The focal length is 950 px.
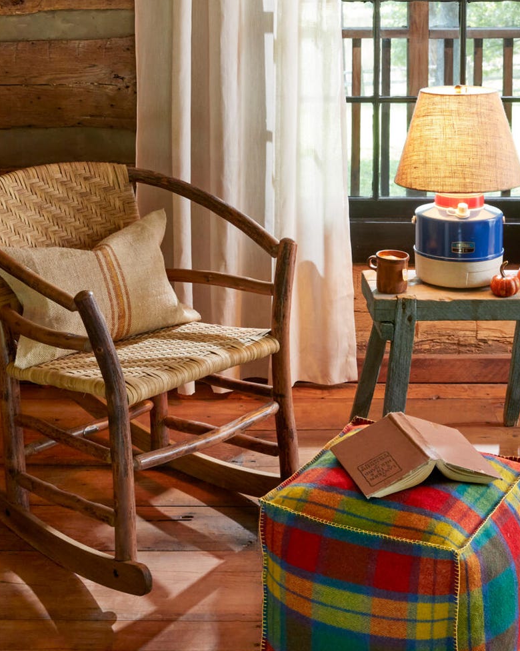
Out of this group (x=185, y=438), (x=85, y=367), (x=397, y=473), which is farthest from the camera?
(x=185, y=438)

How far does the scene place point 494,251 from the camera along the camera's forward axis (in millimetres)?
2292

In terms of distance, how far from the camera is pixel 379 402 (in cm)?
291

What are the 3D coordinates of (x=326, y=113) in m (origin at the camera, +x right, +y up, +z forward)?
(0.20, 0.63, 2.85)

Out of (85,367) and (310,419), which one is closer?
(85,367)

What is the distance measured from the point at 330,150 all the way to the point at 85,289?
3.46 feet

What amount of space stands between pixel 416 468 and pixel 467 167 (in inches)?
36.6

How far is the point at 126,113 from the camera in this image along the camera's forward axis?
296 cm

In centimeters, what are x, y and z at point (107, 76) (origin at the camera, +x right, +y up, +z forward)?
(-47, 76, 293)

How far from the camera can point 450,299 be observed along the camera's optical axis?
2.23m

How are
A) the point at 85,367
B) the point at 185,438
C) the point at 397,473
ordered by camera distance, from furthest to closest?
1. the point at 185,438
2. the point at 85,367
3. the point at 397,473

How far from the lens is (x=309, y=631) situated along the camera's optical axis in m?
1.51

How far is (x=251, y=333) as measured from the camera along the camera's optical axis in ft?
7.34

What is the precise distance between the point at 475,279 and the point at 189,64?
42.5 inches

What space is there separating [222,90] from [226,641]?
5.31 ft

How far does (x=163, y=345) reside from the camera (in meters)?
2.19

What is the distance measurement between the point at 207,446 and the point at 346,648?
711mm

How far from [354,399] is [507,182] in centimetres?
76

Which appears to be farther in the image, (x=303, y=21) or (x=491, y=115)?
(x=303, y=21)

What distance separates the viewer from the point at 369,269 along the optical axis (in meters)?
3.10

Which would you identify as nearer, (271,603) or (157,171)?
(271,603)

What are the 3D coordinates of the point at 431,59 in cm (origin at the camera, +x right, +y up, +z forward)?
(54, 84, 304)

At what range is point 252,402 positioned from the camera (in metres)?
2.97
